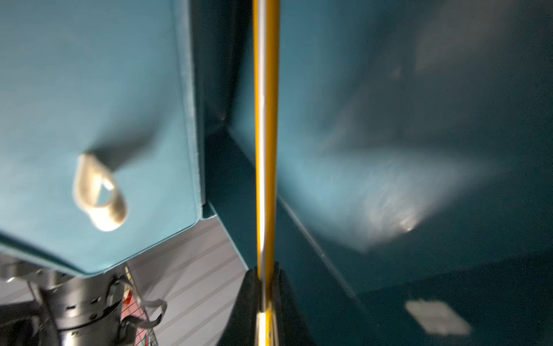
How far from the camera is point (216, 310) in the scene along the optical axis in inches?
22.06

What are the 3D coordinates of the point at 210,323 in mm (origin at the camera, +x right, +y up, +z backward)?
(-165, -408, -551)

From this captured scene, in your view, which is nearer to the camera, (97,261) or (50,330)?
(97,261)

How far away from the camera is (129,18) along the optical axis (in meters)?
0.043

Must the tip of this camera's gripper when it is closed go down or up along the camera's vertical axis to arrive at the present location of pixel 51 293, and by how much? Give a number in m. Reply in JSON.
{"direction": "down", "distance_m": 0.048}

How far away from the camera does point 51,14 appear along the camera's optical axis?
0.125 feet

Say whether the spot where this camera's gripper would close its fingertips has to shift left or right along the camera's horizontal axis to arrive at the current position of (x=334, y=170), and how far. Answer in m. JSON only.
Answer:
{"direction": "right", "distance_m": 0.042}

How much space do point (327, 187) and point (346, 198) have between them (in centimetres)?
1.5

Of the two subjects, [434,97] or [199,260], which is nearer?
[434,97]

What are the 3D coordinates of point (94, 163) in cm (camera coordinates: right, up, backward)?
(-5.4, 0.2, -6.0)

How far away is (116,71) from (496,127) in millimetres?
119

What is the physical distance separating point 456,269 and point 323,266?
0.279 feet

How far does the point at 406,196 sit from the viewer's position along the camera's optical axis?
0.323 feet

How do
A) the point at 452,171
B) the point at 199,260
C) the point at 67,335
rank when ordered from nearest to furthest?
the point at 452,171, the point at 67,335, the point at 199,260

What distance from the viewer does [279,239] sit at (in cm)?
16.4

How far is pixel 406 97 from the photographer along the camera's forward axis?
8.1 cm

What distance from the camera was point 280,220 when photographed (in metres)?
0.174

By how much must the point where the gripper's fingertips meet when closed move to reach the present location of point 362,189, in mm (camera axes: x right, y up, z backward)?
(55, 39, -20)

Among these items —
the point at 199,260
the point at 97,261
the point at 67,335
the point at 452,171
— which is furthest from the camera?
the point at 199,260

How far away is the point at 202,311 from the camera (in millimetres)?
542

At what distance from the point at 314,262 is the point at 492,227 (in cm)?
10.8

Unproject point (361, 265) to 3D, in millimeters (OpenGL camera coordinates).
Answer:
(65, -63, -136)

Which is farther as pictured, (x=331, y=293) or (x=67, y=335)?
(x=67, y=335)

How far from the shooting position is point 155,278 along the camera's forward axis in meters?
0.488

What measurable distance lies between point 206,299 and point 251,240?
1.691ft

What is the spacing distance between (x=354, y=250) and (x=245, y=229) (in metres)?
0.083

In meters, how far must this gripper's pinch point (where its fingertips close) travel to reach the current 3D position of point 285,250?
0.067
